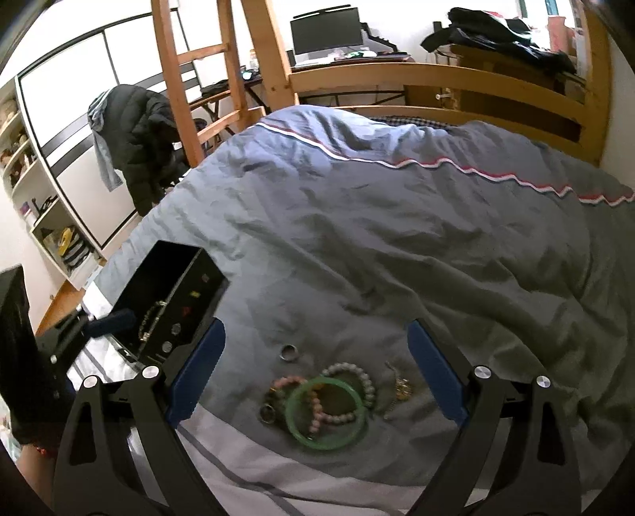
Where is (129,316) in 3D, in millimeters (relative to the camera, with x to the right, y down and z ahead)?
(-179, 58, 176)

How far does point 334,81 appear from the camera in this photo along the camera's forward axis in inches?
24.58

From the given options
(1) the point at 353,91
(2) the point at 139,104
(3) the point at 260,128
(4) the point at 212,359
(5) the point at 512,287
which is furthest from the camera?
(1) the point at 353,91

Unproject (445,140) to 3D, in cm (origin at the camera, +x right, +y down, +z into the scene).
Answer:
(26.6, -24.1, 42.0)

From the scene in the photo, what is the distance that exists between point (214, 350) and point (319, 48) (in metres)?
1.98

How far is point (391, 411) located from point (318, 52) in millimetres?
2112

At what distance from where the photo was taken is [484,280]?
0.783 feet

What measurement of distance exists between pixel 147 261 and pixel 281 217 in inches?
9.22

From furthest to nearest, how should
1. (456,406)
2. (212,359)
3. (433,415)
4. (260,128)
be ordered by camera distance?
1. (260,128)
2. (433,415)
3. (212,359)
4. (456,406)

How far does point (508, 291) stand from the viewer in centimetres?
21.1

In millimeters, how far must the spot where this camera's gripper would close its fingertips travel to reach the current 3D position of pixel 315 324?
145

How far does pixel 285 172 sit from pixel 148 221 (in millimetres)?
309

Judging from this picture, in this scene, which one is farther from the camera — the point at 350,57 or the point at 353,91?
the point at 353,91

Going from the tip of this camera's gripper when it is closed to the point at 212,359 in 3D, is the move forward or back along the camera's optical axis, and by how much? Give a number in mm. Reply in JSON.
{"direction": "back", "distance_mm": 34}

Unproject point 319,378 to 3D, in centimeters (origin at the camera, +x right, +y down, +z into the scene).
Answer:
(0.1, 12.3, 22.6)

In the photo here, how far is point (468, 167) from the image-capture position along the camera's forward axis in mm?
359

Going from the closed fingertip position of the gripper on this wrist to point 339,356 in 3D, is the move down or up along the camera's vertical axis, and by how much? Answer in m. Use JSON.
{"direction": "down", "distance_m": 0.068}

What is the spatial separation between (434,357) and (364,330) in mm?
174

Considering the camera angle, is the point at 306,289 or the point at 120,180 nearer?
the point at 306,289

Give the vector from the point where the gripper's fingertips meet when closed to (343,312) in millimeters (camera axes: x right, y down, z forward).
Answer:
(27, 27, 142)

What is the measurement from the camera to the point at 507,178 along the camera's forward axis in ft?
1.05

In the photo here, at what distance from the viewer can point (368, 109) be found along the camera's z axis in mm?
656

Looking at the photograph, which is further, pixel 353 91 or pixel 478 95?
pixel 353 91

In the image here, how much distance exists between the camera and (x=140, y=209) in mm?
1258

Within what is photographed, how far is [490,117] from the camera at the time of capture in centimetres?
50.2

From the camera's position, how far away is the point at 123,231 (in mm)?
1623

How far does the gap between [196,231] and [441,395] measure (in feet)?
1.39
